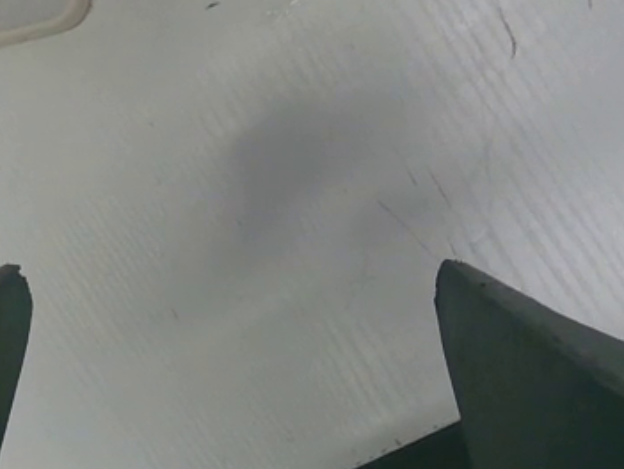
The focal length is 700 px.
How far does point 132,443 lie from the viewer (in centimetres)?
28.7

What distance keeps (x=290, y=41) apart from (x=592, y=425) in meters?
0.18

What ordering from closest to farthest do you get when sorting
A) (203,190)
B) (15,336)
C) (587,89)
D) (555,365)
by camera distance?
(555,365)
(15,336)
(587,89)
(203,190)

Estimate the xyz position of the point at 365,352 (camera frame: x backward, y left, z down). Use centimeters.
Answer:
(-26.8, -1.9, 4.4)

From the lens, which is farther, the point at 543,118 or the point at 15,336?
the point at 543,118

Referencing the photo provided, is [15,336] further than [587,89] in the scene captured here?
No

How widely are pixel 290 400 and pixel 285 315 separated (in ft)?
0.12

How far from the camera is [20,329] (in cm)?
13.9

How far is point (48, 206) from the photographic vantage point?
26.7 centimetres

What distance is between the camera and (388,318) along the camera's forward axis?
264 mm

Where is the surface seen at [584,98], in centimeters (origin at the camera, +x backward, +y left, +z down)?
(-24.0, -9.0, -4.6)

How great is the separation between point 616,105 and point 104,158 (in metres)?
0.18

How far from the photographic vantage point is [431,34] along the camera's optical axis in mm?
239

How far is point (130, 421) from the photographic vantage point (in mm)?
285

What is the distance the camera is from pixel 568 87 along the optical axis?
24.0cm

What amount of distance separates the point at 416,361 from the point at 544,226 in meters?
0.07

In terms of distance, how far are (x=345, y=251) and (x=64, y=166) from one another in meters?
0.11

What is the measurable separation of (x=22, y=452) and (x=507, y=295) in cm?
24.7

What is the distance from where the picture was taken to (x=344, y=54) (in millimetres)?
243

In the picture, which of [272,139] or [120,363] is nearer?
[272,139]

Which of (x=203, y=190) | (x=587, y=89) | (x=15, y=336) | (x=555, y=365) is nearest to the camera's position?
(x=555, y=365)

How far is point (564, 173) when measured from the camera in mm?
246

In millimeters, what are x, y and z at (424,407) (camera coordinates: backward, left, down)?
(-272, -41, 65)
